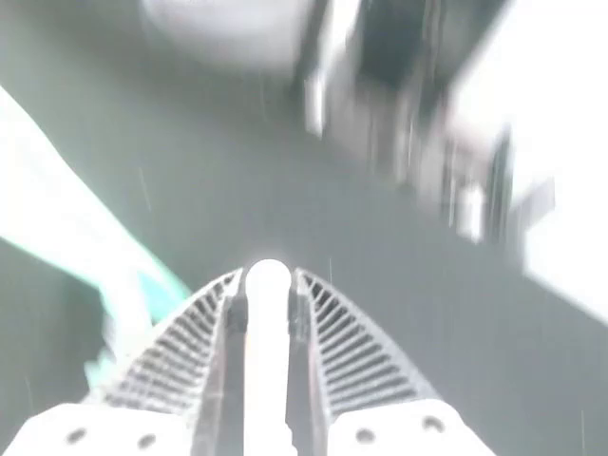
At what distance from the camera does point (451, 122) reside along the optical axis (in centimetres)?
145.7

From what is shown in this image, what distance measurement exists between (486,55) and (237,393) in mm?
1316

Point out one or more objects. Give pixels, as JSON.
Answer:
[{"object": "pale round stick", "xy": [268, 324]}, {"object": "pouch", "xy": [66, 238]}]

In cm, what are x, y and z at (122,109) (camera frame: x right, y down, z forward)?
(-18.0, -11.6, 44.8)

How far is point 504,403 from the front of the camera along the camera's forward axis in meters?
0.366

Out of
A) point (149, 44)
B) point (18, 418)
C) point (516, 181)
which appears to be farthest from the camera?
point (516, 181)

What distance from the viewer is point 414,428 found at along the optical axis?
2.97 inches

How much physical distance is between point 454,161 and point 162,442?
4.518 feet

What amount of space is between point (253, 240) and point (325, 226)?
0.250 ft

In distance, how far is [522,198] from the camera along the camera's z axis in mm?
1125

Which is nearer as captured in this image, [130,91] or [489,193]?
[130,91]

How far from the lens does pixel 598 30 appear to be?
1.074 meters

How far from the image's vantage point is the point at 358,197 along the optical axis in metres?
0.462

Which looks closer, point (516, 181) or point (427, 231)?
point (427, 231)

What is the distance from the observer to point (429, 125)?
1.438 m

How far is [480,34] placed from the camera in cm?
122.3

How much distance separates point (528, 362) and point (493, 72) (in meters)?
1.150

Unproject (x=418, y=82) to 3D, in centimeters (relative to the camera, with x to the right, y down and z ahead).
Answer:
(38.0, -43.6, 135.3)
